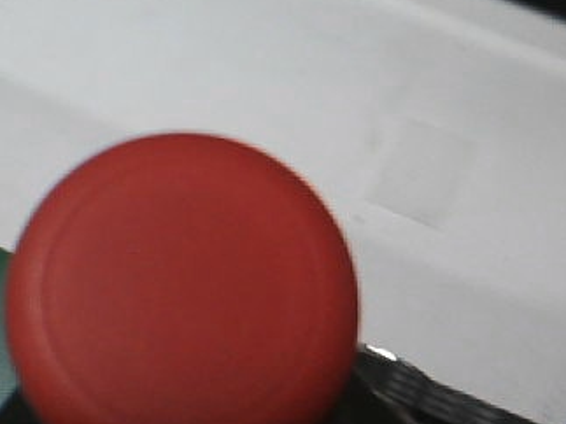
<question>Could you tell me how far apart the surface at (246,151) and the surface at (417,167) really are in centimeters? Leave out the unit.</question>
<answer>26</answer>
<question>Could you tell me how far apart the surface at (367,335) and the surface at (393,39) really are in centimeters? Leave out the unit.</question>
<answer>13</answer>
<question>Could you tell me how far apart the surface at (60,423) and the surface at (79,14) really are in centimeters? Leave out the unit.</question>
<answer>31</answer>
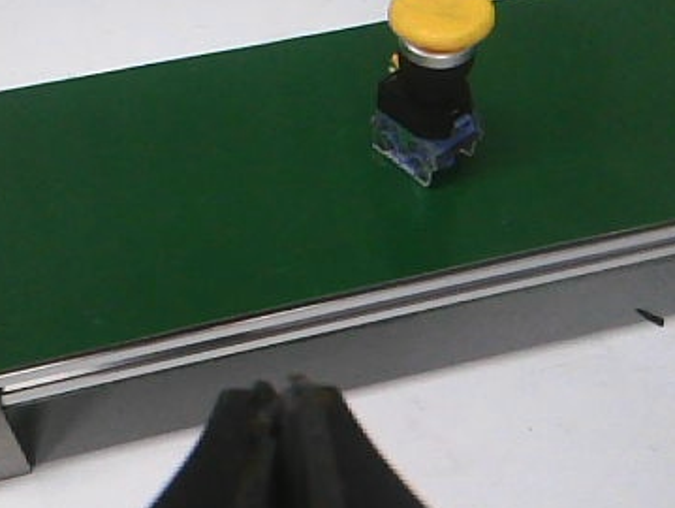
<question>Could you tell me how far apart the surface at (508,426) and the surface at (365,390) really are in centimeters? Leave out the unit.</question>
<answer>6</answer>
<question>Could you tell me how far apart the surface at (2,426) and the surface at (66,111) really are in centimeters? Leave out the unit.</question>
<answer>14</answer>
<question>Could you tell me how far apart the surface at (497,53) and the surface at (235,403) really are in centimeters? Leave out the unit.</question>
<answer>35</answer>
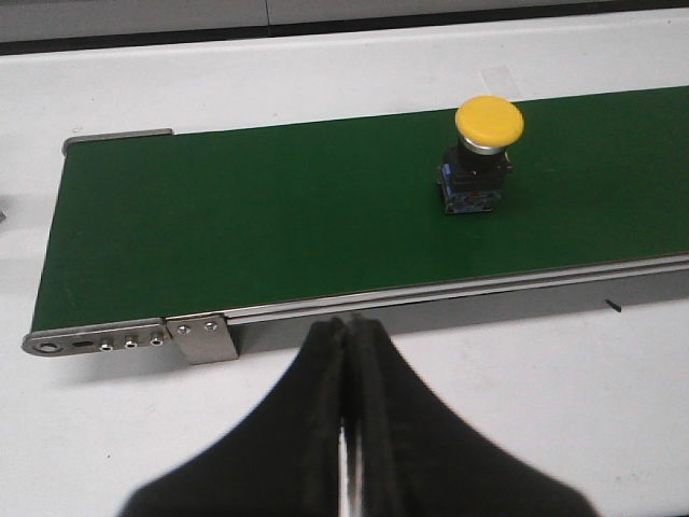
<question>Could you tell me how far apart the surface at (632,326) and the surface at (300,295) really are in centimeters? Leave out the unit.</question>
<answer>24</answer>
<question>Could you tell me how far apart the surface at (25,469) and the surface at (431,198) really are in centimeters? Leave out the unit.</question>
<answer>31</answer>
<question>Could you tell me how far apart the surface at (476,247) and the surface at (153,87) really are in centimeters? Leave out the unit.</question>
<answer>36</answer>
